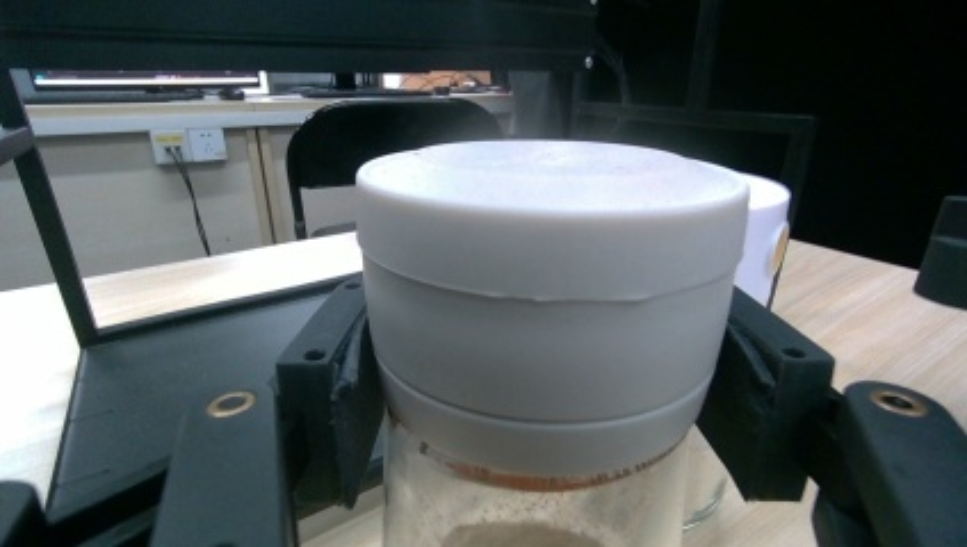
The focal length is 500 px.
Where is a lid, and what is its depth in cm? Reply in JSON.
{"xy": [548, 283], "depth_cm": 5.7}
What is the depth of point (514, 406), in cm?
6.3
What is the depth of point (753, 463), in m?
0.074
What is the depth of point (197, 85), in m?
1.619
